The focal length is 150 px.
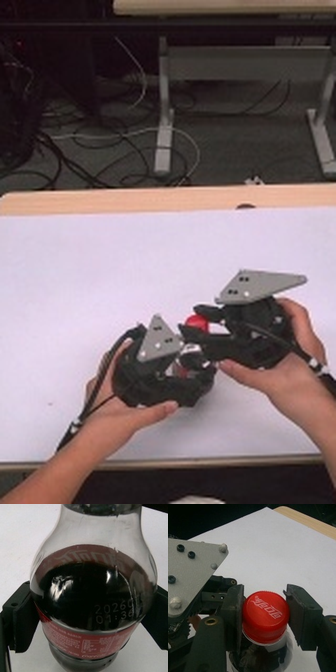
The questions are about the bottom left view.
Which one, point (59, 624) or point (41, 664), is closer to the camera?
point (59, 624)

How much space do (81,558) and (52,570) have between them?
0.015 meters

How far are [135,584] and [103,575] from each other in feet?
0.054

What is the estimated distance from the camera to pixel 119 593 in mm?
68

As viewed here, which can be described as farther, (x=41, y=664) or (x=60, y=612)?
(x=41, y=664)

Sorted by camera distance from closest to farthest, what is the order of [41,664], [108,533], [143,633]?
[108,533] → [41,664] → [143,633]

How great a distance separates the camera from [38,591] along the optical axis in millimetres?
76

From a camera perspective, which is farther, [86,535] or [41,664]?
[41,664]

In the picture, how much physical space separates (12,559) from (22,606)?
0.207 meters

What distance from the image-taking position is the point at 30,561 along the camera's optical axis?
0.253m

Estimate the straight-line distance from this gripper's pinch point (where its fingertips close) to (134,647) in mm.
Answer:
106

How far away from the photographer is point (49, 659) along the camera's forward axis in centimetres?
16.5

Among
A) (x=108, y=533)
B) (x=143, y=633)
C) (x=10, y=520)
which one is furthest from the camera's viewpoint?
(x=10, y=520)

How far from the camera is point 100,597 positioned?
67 mm

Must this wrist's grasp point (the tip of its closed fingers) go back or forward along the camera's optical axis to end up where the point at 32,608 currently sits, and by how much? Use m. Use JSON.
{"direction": "back", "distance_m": 0.025}

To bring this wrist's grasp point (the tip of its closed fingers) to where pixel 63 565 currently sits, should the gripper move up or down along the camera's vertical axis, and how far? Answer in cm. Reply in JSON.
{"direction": "up", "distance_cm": 1.8}

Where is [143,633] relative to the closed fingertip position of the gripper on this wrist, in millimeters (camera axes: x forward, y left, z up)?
(76, -69, -49)

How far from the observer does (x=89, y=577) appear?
0.221ft

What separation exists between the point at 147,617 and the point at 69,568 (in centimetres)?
6.3

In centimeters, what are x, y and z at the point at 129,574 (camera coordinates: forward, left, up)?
(7.0, -2.1, 0.6)

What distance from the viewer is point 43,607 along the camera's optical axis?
74 millimetres

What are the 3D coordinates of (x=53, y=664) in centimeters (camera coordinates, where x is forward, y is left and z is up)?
(16.2, 3.3, -8.3)

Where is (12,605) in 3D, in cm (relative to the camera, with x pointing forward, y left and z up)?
(7.7, 3.7, -0.9)

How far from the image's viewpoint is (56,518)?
34.1cm

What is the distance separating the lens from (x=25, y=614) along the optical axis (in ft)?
0.261

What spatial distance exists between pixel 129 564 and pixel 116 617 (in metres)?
0.025

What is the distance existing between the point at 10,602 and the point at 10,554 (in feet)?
0.700
